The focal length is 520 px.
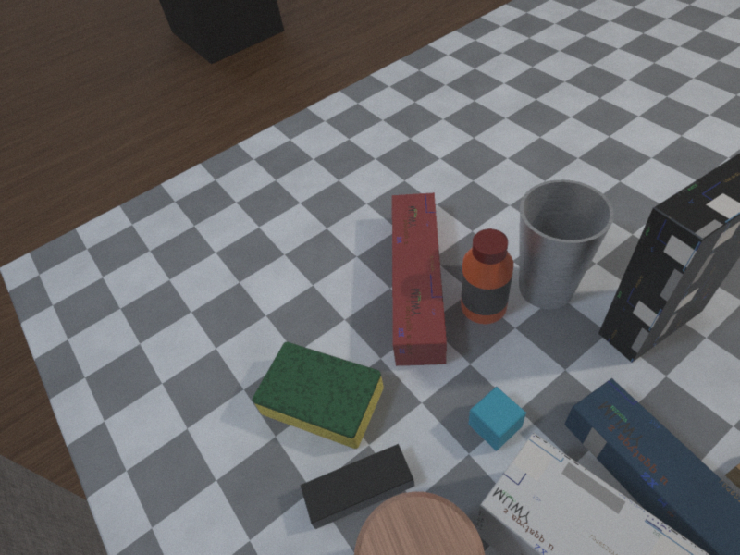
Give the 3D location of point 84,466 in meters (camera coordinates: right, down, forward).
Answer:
(-0.253, 0.168, 0.461)

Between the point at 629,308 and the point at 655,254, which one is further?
the point at 629,308

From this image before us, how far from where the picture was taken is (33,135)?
2.00 m

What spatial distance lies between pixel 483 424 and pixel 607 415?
9.4 centimetres

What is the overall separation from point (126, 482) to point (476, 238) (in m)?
0.37

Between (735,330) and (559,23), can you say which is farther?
(559,23)

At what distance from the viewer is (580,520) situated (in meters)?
0.32

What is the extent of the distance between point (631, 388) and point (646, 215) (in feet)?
0.71

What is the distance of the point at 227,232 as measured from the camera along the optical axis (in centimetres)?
62.4

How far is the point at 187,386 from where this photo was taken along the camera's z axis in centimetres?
50.0

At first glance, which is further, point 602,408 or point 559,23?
point 559,23

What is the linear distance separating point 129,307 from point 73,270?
0.346ft

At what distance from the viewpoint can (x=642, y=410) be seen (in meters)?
0.40

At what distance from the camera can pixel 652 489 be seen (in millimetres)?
366

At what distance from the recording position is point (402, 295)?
1.606ft

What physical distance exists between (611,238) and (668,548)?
329mm

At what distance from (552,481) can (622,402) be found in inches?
4.28

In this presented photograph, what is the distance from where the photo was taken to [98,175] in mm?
1795

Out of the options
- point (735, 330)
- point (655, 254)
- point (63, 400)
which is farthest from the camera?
point (63, 400)

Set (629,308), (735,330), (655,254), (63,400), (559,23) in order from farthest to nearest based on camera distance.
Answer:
(559,23) > (63,400) > (735,330) > (629,308) > (655,254)

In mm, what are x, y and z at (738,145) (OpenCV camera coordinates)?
(439, -157, 619)

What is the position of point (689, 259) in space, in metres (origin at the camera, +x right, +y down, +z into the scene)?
(0.217, -0.012, 0.353)

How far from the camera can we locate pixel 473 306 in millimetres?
490
